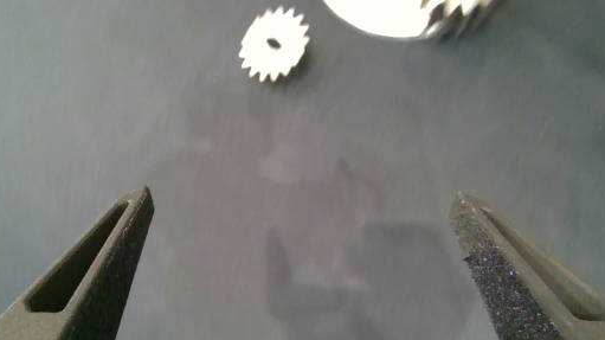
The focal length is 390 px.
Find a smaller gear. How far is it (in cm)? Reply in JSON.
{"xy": [276, 39], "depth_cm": 25.5}
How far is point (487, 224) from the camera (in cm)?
10.4
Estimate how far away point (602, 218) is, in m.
0.232
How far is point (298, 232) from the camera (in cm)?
27.2
